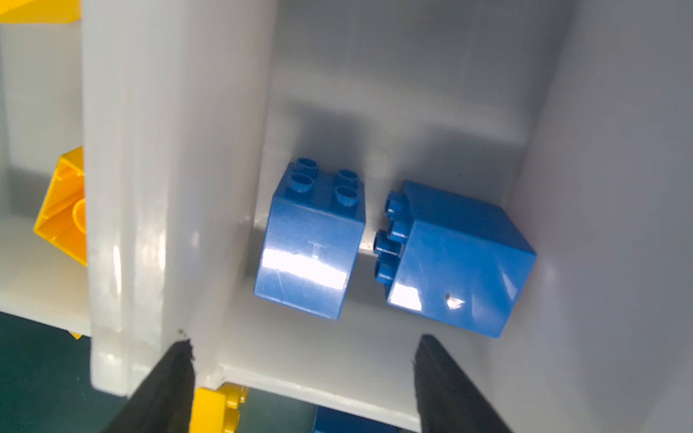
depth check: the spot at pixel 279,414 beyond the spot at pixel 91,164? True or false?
True
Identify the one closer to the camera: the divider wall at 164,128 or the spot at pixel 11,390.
divider wall at 164,128
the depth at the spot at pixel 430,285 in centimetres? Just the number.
13.3
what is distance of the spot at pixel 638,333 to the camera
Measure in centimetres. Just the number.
11.0
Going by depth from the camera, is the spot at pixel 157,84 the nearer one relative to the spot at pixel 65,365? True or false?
True
